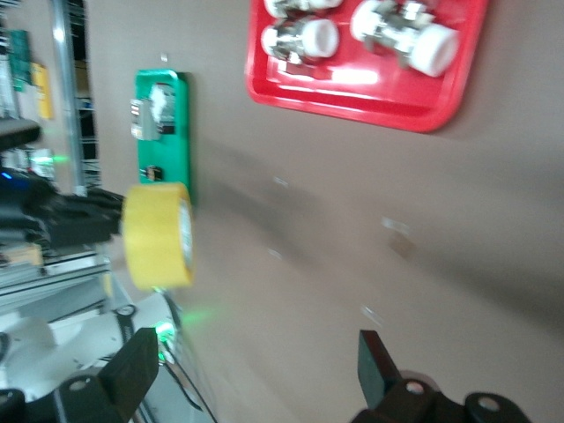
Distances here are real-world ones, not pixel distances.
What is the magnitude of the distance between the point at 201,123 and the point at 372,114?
0.45 meters

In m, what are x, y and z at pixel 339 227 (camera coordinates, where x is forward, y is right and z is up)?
(0.472, 0.077, -0.021)

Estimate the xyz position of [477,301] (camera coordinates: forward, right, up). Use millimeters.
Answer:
(346, 197, -91)

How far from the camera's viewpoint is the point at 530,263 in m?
0.31

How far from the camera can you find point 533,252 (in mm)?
302

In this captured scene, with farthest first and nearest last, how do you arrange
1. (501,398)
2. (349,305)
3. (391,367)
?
(349,305), (391,367), (501,398)

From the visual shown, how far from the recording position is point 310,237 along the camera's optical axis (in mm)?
520

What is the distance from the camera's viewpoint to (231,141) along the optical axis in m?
0.64

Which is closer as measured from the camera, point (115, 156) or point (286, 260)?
point (286, 260)

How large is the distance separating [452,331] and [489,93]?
0.25m

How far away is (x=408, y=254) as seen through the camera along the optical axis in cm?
39.8

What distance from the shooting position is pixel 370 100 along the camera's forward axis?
15.71 inches

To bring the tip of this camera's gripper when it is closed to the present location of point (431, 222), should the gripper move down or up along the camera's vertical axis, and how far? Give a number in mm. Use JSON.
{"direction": "up", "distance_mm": 49}

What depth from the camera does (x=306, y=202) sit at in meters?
0.52

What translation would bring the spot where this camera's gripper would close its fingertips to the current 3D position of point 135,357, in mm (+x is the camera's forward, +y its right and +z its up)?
(-37, -45, 6)

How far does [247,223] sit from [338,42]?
1.149ft

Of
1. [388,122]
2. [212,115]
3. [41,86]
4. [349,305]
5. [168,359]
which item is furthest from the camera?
[41,86]

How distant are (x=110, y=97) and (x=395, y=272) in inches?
45.40

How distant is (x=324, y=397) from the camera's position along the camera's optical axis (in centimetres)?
55.2

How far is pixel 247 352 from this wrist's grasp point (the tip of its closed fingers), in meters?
0.61

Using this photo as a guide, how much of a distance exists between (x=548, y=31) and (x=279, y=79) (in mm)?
329

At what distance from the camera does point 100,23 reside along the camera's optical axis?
1.13 m

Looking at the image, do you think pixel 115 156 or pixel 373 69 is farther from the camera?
pixel 115 156

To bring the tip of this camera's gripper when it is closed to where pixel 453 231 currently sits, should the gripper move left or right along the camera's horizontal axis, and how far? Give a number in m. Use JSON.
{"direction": "right", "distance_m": 0.187}

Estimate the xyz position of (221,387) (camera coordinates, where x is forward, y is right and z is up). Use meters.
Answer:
(0.845, -0.156, -0.435)

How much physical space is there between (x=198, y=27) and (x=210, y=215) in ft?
1.25

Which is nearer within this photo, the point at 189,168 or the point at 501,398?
the point at 501,398
